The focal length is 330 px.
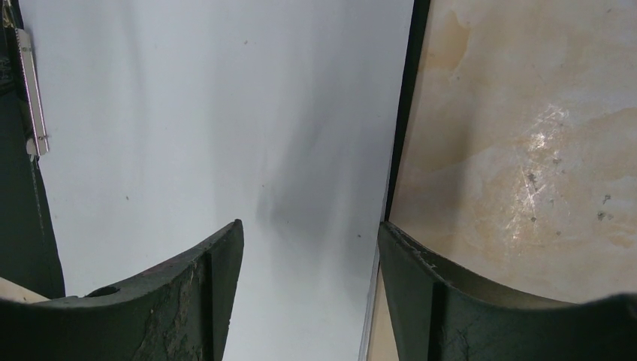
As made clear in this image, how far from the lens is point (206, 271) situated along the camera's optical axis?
9.6 cm

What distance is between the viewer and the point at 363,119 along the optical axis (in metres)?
0.145

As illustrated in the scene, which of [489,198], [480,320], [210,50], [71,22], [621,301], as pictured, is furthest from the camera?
[71,22]

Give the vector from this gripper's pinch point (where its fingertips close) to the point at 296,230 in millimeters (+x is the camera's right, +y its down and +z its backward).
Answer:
(-8, 5, -23)

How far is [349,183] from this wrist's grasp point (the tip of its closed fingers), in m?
0.028

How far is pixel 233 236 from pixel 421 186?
0.273 feet

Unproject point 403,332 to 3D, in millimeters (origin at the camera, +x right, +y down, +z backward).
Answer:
(28, 50, -108)

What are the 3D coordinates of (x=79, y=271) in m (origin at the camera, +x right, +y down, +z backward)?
(-0.184, 0.069, -0.247)

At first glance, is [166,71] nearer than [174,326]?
No

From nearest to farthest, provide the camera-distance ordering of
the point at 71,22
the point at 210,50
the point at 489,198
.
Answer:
the point at 489,198, the point at 210,50, the point at 71,22

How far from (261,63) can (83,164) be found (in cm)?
14.6

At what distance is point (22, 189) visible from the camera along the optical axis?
0.234m

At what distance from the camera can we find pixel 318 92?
5.86 inches

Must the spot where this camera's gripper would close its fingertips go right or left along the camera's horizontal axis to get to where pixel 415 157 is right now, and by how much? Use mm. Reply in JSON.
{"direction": "right", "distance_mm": 46}

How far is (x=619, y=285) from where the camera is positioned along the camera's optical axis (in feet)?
0.418

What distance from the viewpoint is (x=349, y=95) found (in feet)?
0.474

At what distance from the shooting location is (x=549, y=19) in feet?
0.372

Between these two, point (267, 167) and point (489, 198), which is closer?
point (489, 198)

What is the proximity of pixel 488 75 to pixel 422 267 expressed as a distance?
0.081m

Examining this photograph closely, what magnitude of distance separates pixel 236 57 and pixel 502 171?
131 mm

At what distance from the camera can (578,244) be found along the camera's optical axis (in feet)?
0.422

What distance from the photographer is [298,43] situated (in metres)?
0.146

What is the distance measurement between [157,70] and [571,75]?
0.621ft

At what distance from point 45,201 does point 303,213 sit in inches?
8.04

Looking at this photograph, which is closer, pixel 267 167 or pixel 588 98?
pixel 588 98

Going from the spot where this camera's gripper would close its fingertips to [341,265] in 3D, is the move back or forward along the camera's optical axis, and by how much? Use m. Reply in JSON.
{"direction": "forward", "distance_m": 0.020}

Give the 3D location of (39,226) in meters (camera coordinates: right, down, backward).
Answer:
(-0.212, 0.033, -0.243)
